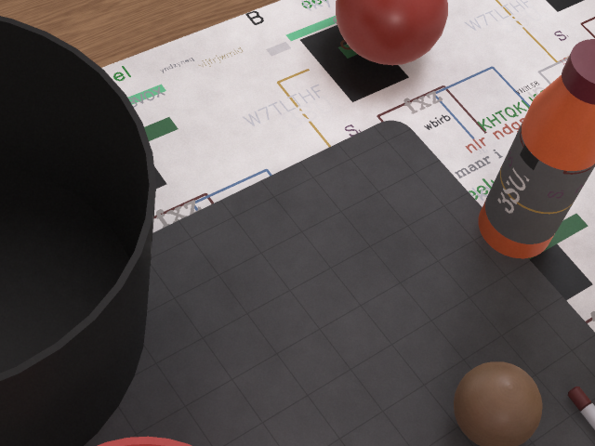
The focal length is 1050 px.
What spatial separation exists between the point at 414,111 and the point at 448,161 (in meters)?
0.041

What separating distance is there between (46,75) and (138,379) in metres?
0.154

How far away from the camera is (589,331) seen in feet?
1.871

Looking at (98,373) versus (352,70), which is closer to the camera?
(98,373)

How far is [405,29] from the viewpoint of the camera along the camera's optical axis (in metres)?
0.620

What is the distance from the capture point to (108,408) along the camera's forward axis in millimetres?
497

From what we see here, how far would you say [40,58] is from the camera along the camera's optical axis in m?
0.499

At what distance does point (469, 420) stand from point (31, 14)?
47.58 inches

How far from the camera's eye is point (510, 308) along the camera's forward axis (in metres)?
0.572

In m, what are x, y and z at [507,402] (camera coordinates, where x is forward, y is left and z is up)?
(0.493, -0.098, -0.084)

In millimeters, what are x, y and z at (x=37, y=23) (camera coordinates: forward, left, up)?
(1532, 375, 288)

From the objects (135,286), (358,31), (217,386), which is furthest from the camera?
(358,31)

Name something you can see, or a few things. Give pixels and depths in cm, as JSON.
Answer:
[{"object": "bottle", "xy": [555, 150], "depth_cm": 51.5}, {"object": "ball", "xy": [497, 405], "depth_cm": 49.3}]

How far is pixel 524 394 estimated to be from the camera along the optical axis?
0.496 meters

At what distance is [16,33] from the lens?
492 mm

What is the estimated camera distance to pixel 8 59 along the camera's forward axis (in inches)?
19.99

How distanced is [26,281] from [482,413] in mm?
237
